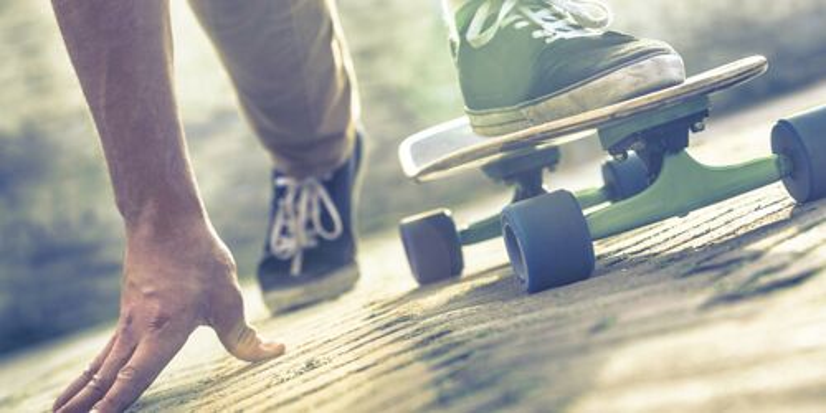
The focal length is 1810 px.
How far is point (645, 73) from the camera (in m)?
1.355
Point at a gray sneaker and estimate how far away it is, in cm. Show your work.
Location: (311, 238)
Endpoints: (288, 309), (359, 137)
Apparent size = √((359 - 288)² + (309 - 137)²) = 186 px
True size ≈ 19.7 cm
Depth = focal length · true size / apparent size = 1810 · 19.7 / 186 = 191.7 cm
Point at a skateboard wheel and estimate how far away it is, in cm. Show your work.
Location: (547, 242)
Endpoints: (534, 199), (562, 284)
Apparent size = √((562 - 534)² + (284 - 199)²) = 89 px
True size ≈ 6.7 cm
Depth = focal length · true size / apparent size = 1810 · 6.7 / 89 = 136.3 cm
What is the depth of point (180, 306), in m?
1.353
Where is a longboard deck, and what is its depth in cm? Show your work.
Location: (481, 149)
Endpoints: (402, 166), (765, 70)
Apparent size = √((765 - 402)² + (166 - 70)²) = 375 px
True size ≈ 30.2 cm
Depth = focal length · true size / apparent size = 1810 · 30.2 / 375 = 145.8 cm
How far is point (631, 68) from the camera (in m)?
1.358
